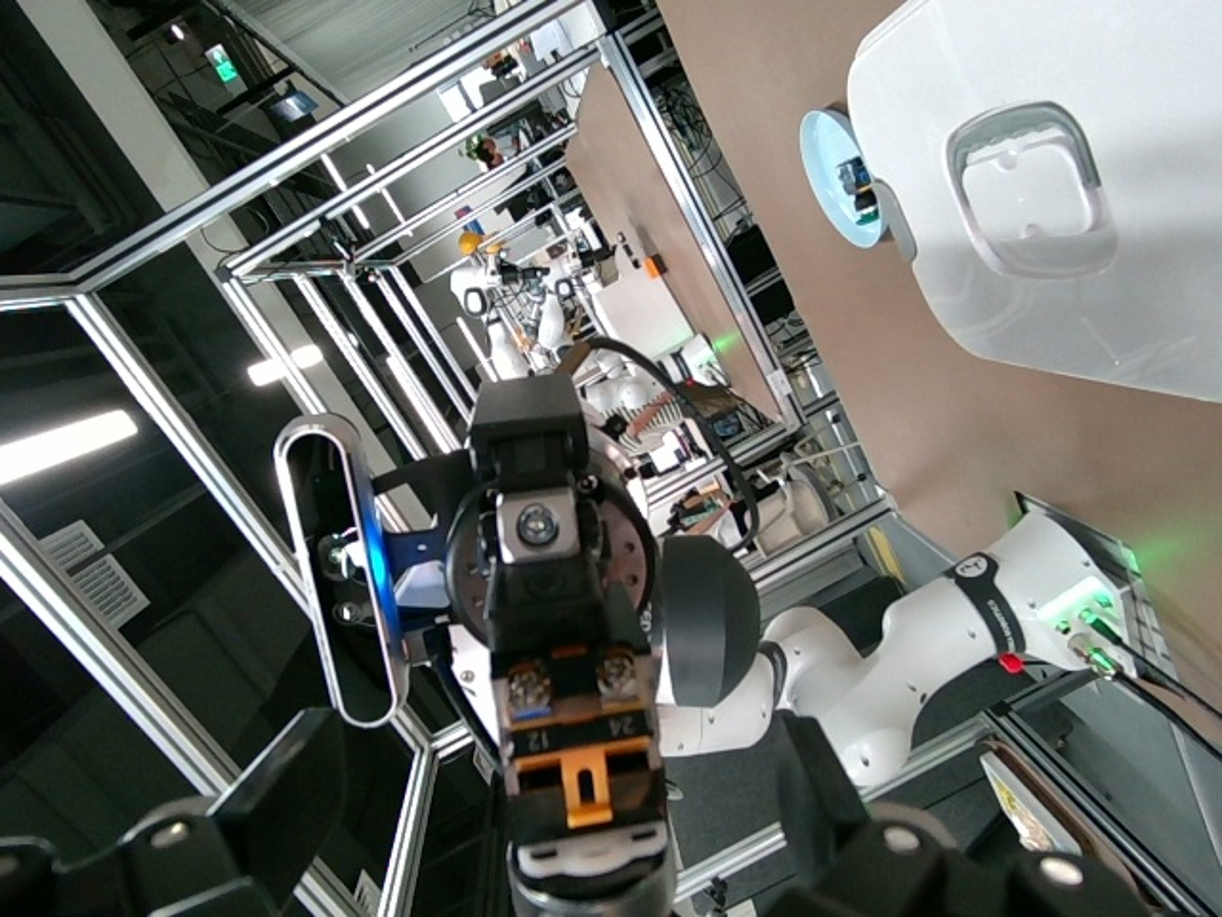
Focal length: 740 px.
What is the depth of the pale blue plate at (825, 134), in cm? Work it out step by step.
Physical span ≈ 18.7 cm
Edges: (814, 110), (863, 247)
Span in pixels = sqrt((863 - 814)^2 + (247 - 110)^2) = 145 px
Distance from the camera = focal length * physical span / span in pixels = 740 * 18.7 / 145 = 95.4 cm
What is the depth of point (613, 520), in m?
0.264
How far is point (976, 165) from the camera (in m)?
0.431
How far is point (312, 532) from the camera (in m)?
0.280
